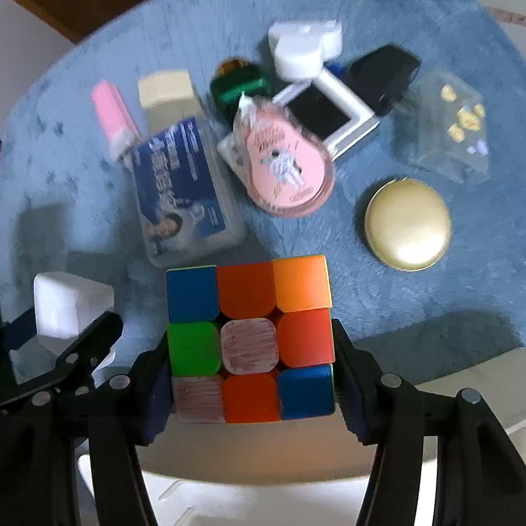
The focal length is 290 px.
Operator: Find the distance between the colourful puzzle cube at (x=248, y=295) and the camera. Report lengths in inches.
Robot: 3.6 in
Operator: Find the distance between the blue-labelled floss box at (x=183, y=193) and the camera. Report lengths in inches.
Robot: 6.4 in
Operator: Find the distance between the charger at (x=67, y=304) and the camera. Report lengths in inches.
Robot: 5.8 in
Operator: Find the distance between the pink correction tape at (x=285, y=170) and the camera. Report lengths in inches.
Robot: 5.7 in
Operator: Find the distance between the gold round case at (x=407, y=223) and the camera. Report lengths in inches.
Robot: 5.8 in
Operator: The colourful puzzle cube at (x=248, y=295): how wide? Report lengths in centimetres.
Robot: 1.8 cm
